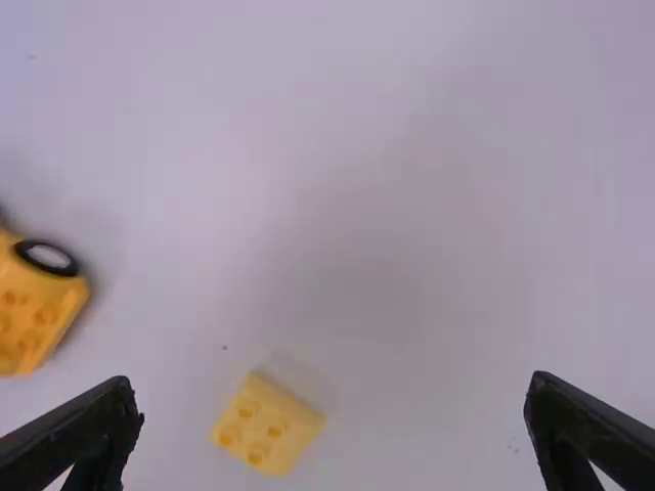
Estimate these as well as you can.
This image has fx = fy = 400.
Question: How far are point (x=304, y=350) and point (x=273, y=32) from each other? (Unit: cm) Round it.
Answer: 16

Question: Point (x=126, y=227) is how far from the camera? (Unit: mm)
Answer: 196

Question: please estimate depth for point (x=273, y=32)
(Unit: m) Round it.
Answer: 0.19

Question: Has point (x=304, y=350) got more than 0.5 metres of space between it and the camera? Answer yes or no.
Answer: No.

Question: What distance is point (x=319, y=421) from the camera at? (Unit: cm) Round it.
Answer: 20

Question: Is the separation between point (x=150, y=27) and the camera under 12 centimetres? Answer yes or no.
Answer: No.

